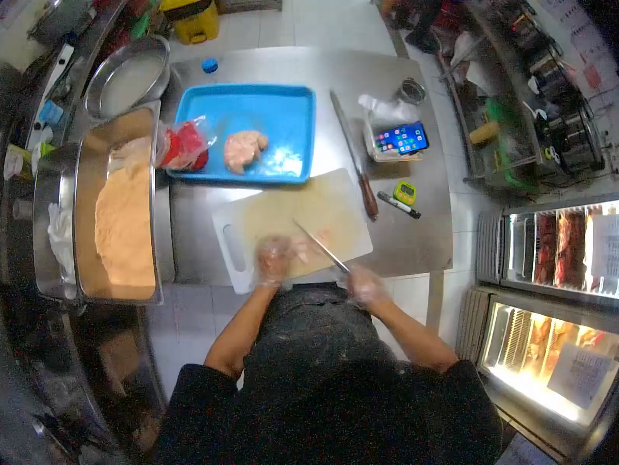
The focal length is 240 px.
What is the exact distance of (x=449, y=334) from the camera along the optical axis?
1.454 metres

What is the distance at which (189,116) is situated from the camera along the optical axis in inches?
22.02

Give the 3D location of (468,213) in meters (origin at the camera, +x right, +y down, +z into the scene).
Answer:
(1.203, -0.134, 1.505)

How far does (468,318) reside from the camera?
1330 mm

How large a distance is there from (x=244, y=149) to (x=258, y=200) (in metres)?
0.137

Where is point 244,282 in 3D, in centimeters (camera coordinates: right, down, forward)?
(-16.9, 13.3, 60.4)

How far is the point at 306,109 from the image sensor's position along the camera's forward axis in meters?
0.607

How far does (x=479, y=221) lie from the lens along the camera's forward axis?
1.414m

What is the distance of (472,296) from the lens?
1347 millimetres

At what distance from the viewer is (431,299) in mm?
1416

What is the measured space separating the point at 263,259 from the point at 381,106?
1.645ft

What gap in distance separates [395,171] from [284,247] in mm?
406

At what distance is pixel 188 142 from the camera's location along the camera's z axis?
46.1cm

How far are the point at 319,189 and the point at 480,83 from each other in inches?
71.99

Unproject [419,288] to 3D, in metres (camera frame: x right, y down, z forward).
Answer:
(0.715, 0.360, 1.399)

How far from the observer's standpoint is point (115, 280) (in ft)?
1.731
